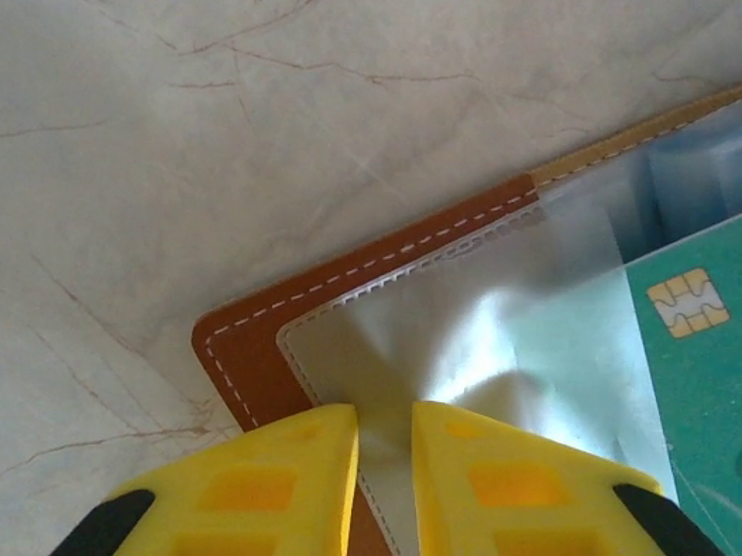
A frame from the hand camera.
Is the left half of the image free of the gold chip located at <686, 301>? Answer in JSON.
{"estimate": "yes"}
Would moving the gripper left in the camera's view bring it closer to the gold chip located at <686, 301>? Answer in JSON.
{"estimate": "no"}
